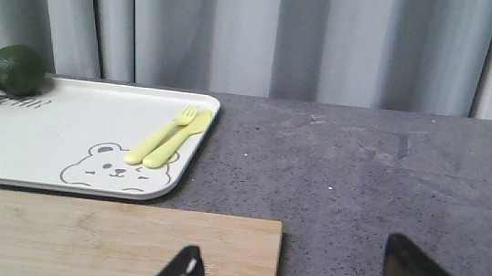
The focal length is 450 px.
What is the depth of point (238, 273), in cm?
35.7
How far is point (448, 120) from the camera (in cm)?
70.1
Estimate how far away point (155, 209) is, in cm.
41.7
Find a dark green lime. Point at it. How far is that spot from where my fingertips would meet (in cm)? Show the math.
Where the fingertips would meet: pixel (300, 273), depth: about 11.7 cm
Dark green lime: pixel (22, 69), depth: about 61.3 cm
Ahead = object depth - fingertip depth = 61.3 - 11.7 = 49.6 cm
Right of the fingertips: about -36.2 cm
Down from the fingertips: about -14.2 cm
Total distance = sqrt(ahead^2 + right^2 + down^2) = sqrt(49.6^2 + (-36.2)^2 + (-14.2)^2) = 63.0 cm
